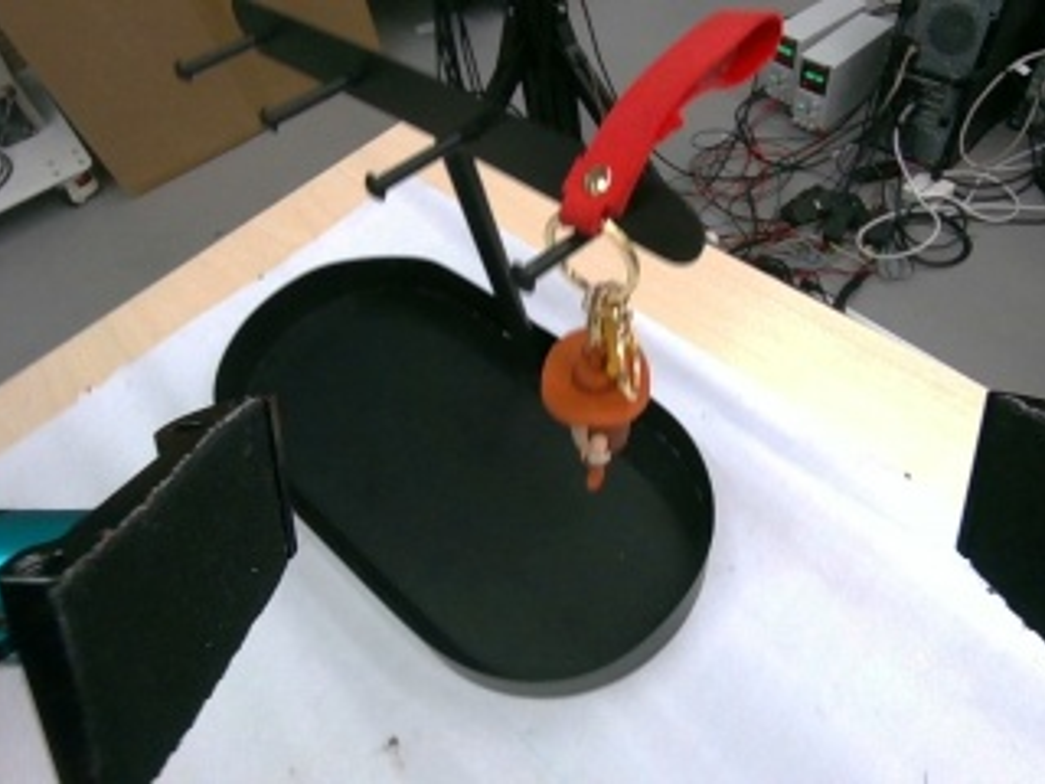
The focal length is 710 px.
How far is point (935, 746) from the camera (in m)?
0.267
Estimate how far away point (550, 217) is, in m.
0.474
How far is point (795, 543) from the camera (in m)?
0.322
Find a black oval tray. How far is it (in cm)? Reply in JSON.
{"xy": [537, 573], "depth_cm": 32.6}
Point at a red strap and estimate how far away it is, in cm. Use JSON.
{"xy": [723, 50], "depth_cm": 20.3}
